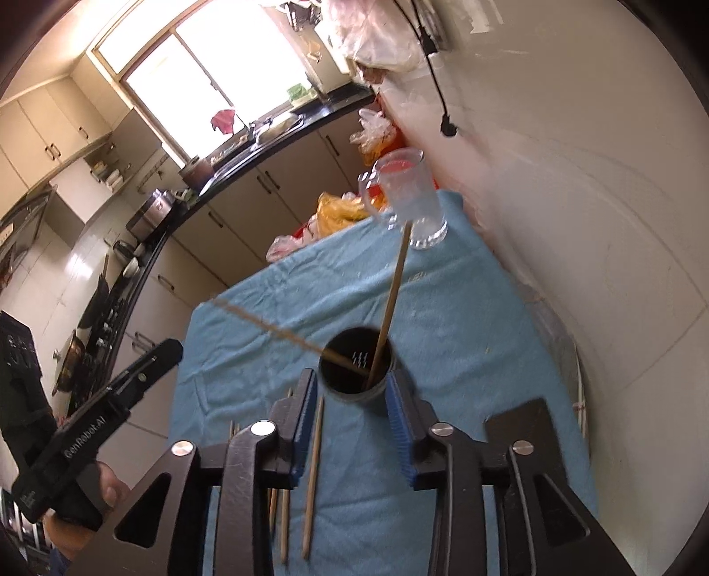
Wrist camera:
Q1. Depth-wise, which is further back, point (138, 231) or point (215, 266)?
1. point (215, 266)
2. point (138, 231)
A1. 1

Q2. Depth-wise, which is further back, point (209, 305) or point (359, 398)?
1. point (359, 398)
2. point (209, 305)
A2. 2

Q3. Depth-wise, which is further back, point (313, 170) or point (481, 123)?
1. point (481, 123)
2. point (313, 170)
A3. 2

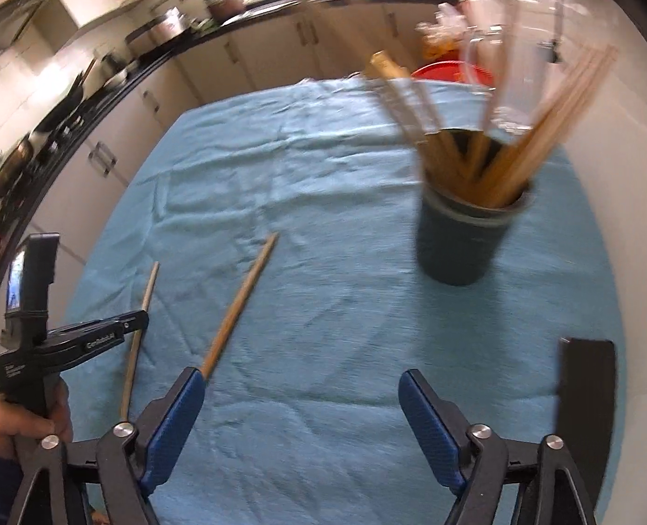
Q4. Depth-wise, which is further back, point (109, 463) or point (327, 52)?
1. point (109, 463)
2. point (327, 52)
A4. 2

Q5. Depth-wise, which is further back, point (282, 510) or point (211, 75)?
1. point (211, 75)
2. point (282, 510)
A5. 1

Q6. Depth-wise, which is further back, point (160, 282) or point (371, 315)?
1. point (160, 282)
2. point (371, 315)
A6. 1

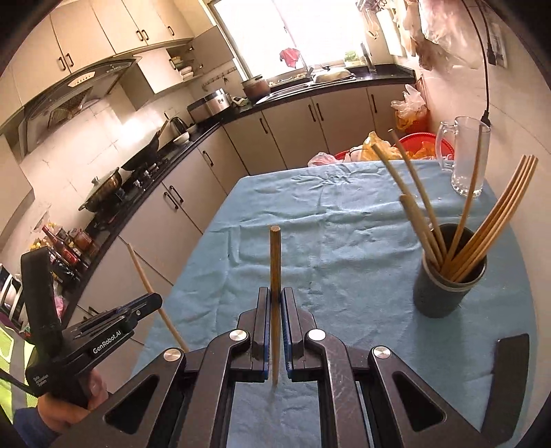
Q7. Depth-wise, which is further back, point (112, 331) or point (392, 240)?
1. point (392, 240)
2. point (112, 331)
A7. 1

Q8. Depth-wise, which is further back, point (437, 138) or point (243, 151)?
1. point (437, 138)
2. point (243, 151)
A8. 2

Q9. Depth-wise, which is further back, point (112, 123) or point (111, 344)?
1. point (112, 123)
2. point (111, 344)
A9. 1

